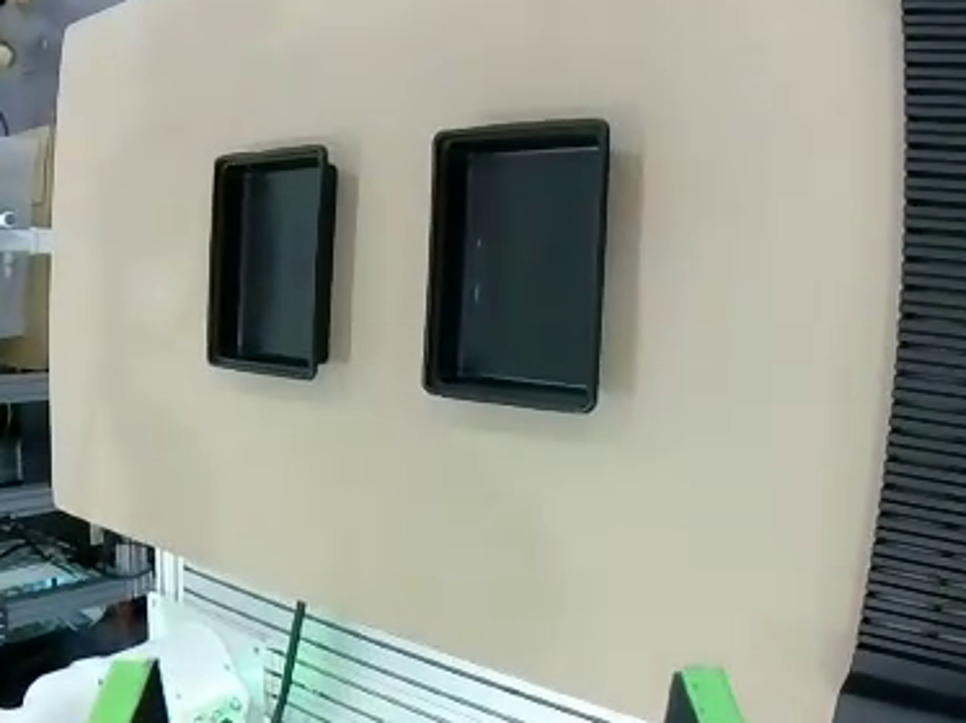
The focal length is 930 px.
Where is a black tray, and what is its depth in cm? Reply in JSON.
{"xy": [517, 236], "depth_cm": 63.7}
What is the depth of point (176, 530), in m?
0.932
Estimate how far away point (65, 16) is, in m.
2.602
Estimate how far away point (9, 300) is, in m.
2.121
